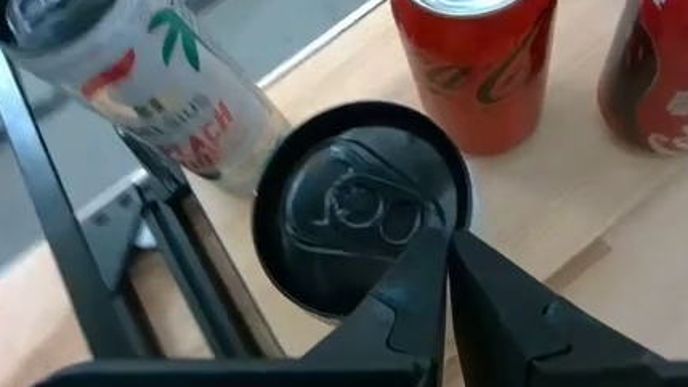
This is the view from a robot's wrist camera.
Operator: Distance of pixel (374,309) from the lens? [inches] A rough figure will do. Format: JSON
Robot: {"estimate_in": 3}
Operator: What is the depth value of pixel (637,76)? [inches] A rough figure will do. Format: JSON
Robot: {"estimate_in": 8}
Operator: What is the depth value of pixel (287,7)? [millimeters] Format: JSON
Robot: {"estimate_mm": 1510}
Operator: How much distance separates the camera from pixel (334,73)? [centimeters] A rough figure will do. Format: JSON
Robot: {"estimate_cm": 32}
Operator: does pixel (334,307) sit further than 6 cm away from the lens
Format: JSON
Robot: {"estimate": true}
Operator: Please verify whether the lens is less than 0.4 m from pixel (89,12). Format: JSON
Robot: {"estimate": true}
